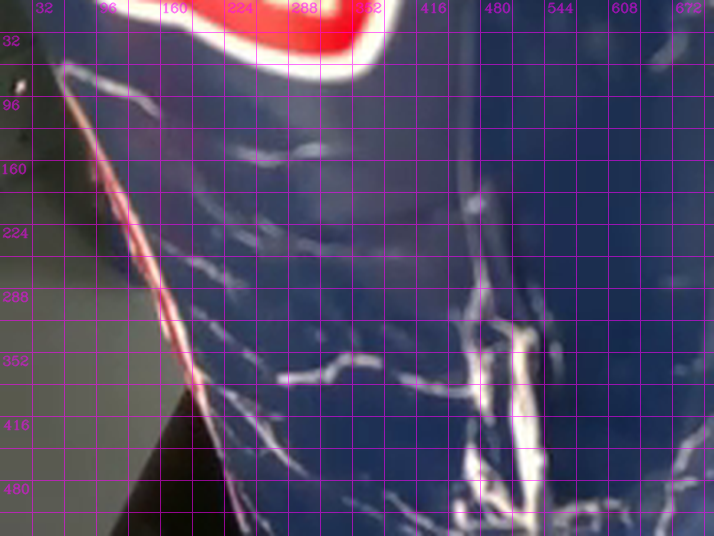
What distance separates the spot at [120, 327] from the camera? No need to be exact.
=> 37cm
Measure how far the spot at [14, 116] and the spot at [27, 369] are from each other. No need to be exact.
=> 10cm
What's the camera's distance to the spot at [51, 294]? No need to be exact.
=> 38cm
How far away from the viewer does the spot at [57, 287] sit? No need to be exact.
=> 38cm
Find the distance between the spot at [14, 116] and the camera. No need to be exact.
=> 40cm
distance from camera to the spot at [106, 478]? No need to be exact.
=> 33cm
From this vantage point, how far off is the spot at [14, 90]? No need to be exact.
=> 39cm
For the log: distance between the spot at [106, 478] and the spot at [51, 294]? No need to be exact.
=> 8cm
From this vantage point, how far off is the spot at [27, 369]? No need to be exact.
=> 36cm
